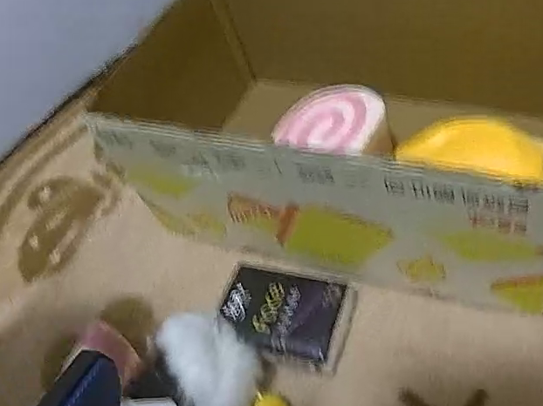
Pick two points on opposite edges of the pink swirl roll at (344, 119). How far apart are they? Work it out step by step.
True size ≈ 5.7 cm
Opposite edges: (285, 112), (383, 124)
Size in pixels = √((383 − 285)² + (124 − 112)²) = 99 px
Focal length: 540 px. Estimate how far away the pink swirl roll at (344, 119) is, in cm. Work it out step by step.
Depth = focal length × true size ÷ size in pixels = 540 × 5.7 ÷ 99 = 31.1 cm
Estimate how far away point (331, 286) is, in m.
0.273
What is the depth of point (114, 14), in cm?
118.3
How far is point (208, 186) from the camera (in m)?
0.264
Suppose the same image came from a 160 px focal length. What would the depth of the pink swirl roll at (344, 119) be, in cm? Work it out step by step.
Depth = focal length × true size ÷ size in pixels = 160 × 5.7 ÷ 99 = 9.2 cm
